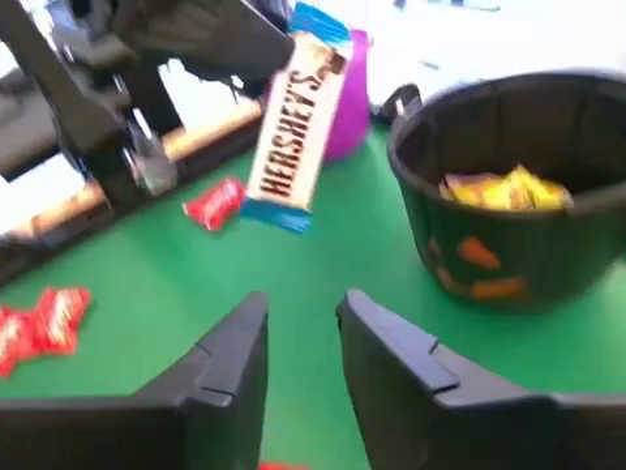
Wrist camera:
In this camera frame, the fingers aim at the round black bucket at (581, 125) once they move up.
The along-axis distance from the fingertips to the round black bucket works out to 0.257 metres.
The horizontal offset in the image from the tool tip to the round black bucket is 0.245 metres to the right.
